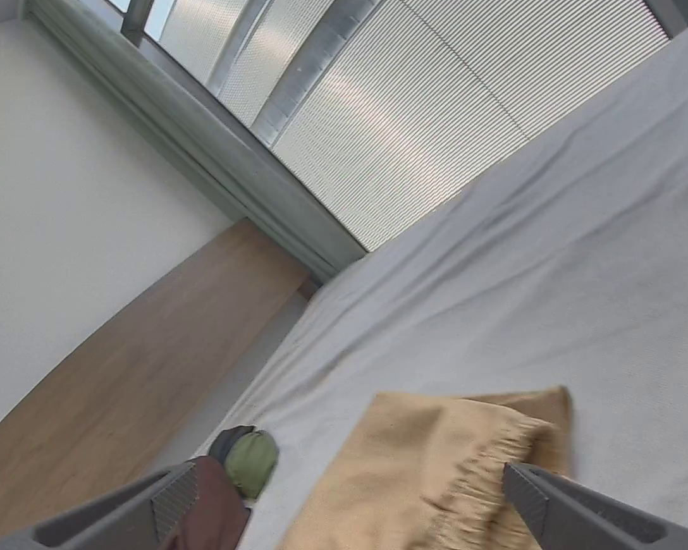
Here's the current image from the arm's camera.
Q: For this image, determine the depth of the surface at (515, 148).
A: 95.9 cm
Q: Is the surface at (570, 464) or is the surface at (379, 223) the farther one from the camera?
A: the surface at (379, 223)
Q: Camera-to-surface at (240, 214) range?
A: 142.3 cm
Q: Not the pixel distance, the real one: how far is the surface at (360, 131) from the surface at (240, 214)?
A: 63.3 cm
Q: The surface at (360, 131) and the surface at (405, 479): which one is nearer to the camera?
A: the surface at (405, 479)
Q: Depth estimate for the surface at (145, 103), please.
A: 125.0 cm
Q: How far do you reckon the surface at (515, 148) is from the surface at (145, 103)?
A: 150.4 cm
